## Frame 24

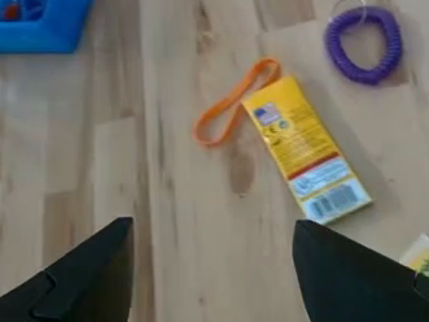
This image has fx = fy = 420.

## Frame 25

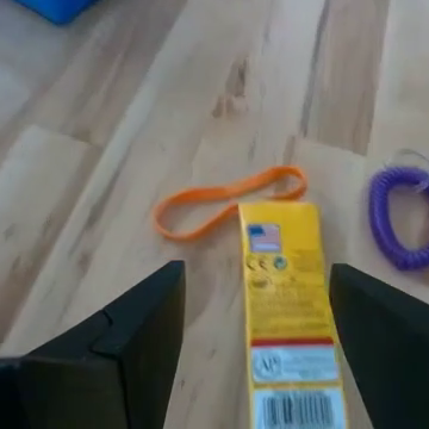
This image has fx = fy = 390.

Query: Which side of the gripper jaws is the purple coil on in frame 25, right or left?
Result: right
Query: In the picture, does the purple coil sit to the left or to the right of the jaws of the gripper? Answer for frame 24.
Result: right
